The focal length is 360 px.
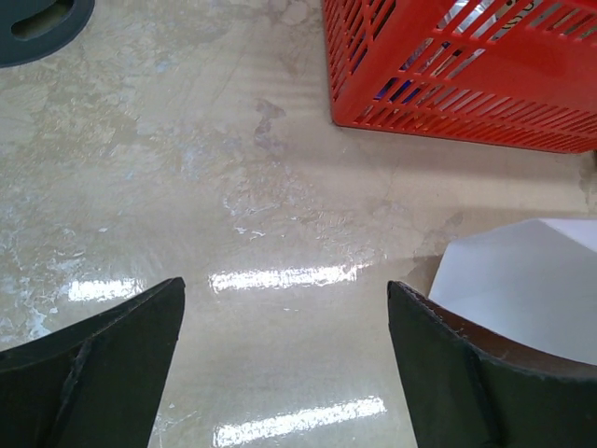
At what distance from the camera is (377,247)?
14.99 inches

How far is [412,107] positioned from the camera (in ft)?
1.15

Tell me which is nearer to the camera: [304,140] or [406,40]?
[406,40]

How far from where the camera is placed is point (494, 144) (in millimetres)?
467

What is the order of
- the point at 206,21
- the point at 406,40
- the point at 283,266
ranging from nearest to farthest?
the point at 406,40, the point at 283,266, the point at 206,21

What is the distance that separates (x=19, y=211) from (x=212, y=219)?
15.0 centimetres

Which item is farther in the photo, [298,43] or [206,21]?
[298,43]

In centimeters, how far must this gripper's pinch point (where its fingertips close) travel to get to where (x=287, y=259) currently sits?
19.9

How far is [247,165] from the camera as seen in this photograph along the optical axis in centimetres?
35.7

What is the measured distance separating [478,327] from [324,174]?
11.74 inches

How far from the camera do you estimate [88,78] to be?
327 millimetres

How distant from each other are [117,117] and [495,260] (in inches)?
13.91

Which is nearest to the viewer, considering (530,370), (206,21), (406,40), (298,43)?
(530,370)

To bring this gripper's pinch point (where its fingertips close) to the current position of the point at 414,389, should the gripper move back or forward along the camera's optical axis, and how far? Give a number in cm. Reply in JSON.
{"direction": "back", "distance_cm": 3.6}

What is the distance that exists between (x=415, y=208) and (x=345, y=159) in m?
0.10

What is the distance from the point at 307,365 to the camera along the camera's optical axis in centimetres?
32.8

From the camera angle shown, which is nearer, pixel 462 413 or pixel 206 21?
pixel 462 413

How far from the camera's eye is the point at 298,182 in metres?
0.37

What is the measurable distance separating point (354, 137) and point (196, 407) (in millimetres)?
305

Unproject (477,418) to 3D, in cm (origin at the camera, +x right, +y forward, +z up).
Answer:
(3.5, 7.3, -3.9)

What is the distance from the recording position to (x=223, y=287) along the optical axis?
0.32 metres

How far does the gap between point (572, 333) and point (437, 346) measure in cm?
22.5

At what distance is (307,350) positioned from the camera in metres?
0.33

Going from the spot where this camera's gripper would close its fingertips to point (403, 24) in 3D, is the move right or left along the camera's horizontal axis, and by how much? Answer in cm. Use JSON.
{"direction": "right", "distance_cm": 7.5}

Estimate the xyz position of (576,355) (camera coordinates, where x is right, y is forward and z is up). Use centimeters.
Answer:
(19.1, 25.2, -9.0)

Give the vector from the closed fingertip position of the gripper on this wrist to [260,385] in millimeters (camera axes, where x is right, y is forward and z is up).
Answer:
(-30, 163, -111)

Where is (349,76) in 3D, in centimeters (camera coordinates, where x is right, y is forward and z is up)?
(4.2, 33.8, 14.1)
